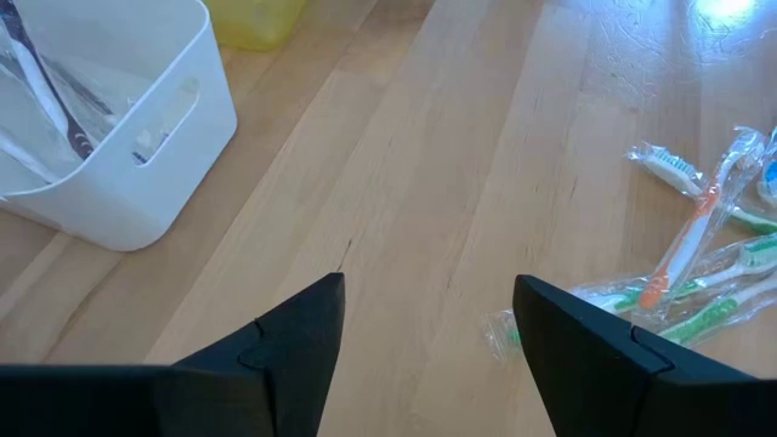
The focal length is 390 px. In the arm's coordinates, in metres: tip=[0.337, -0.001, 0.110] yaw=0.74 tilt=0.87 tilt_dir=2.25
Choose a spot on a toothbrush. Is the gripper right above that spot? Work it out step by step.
Toothbrush: pixel (716, 313)
Going straight down, the gripper lands at: (396, 366)
Error right in the picture ~ 0.187 m
Error up in the picture ~ 0.028 m
Picture right, in the arm's axes = (cos(yaw), sin(yaw)) = (cos(0.74), sin(0.74)) = (0.738, 0.674)
Picture up, in the arm's axes = (-sin(yaw), cos(yaw)) = (-0.674, 0.738)
Move = error right * picture right + error up * picture up = 0.187 * (0.738, 0.674) + 0.028 * (-0.674, 0.738) = (0.119, 0.147) m
New position = tip + move = (0.337, -0.001) + (0.119, 0.147) = (0.456, 0.146) m
Distance to move = sqrt(0.119**2 + 0.147**2) = 0.189 m
Lined up (within 0.02 m)? 0.189 >= 0.02, so no
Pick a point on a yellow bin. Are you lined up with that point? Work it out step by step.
Yellow bin: pixel (251, 22)
Going straight down, the gripper lands at: (396, 366)
Error right in the picture ~ -0.112 m
Error up in the picture ~ 0.246 m
Picture right, in the arm's axes = (cos(yaw), sin(yaw)) = (cos(0.74), sin(0.74)) = (0.738, 0.674)
Picture up, in the arm's axes = (-sin(yaw), cos(yaw)) = (-0.674, 0.738)
Move = error right * picture right + error up * picture up = -0.112 * (0.738, 0.674) + 0.246 * (-0.674, 0.738) = (-0.248, 0.106) m
New position = tip + move = (0.337, -0.001) + (-0.248, 0.106) = (0.089, 0.105) m
Distance to move = sqrt((-0.248)**2 + 0.106**2) = 0.270 m
Lined up (within 0.02 m)? 0.270 >= 0.02, so no
